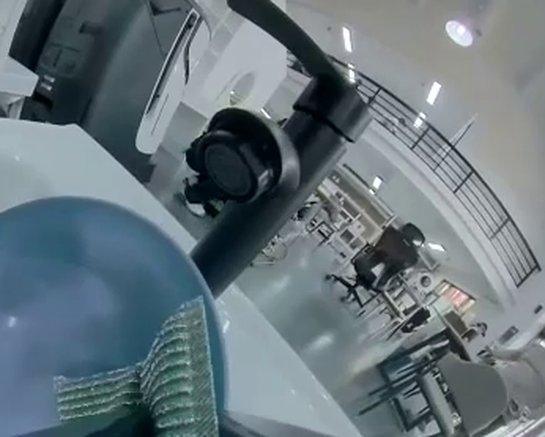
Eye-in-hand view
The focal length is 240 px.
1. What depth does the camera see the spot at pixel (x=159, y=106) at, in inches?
44.9in
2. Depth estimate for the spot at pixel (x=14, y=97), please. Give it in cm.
37.6cm
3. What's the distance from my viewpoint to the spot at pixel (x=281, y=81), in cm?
428.6cm
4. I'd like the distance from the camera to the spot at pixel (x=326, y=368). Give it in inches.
52.9in
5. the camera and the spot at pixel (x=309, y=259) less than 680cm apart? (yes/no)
yes
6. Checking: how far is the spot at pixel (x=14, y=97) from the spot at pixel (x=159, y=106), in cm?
79.9cm
